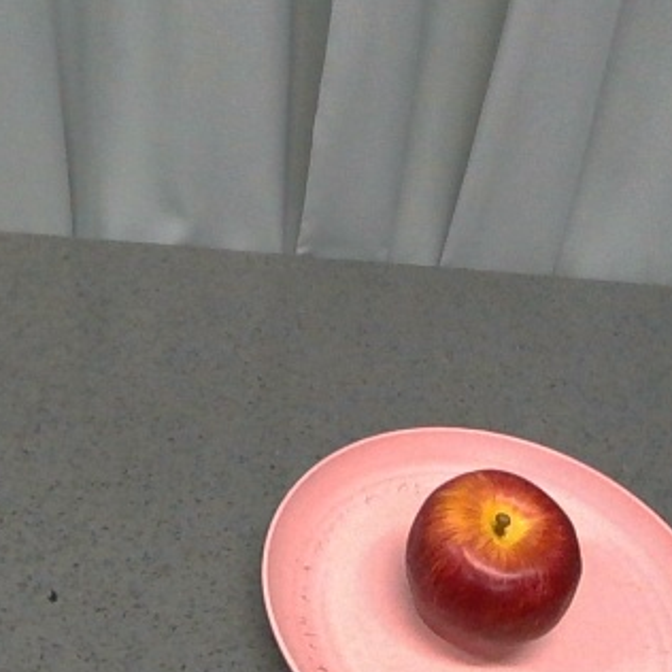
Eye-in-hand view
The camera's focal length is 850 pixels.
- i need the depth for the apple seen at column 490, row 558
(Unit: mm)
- 375 mm.
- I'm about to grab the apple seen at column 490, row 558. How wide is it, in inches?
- 3.0 in.
